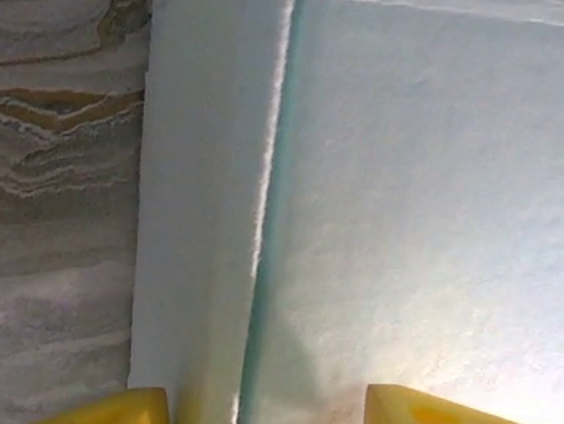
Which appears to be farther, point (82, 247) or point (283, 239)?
point (82, 247)

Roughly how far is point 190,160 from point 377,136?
0.085 feet

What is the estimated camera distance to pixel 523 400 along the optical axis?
0.12 m

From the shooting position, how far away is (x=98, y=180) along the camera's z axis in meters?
0.11

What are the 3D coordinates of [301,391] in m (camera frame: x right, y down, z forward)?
(0.003, 0.024, 0.087)

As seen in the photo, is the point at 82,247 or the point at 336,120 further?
the point at 82,247

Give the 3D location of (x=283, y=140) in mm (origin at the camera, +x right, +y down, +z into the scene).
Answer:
(0, -8, 72)

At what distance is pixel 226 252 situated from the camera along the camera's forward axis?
0.253 ft

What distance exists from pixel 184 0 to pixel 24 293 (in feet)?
0.19

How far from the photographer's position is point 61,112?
0.10 meters

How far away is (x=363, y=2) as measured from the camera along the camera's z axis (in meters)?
0.07

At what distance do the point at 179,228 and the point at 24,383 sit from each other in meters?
0.05

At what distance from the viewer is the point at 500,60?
84 millimetres

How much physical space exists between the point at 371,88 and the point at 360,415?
49mm

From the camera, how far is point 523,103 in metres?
0.09

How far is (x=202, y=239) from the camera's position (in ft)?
0.27

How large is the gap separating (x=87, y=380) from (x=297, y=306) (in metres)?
0.06

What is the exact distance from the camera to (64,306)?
114 millimetres

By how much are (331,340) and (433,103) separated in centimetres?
3.4

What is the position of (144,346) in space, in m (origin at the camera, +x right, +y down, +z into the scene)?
(-0.025, 0.024, 0.113)
